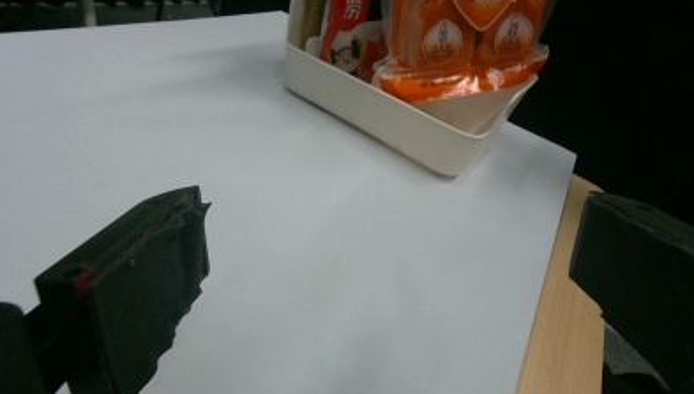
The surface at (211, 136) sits 0.312 metres from the camera.
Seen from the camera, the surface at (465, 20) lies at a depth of 0.323 metres.
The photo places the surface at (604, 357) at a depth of 0.247 metres.
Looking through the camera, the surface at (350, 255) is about 0.252 metres away.
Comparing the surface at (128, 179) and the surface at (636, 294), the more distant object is the surface at (128, 179).
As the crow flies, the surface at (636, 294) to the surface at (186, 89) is 0.375 metres.
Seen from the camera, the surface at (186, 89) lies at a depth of 0.360 metres.
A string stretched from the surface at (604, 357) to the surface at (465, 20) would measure 0.275 metres.
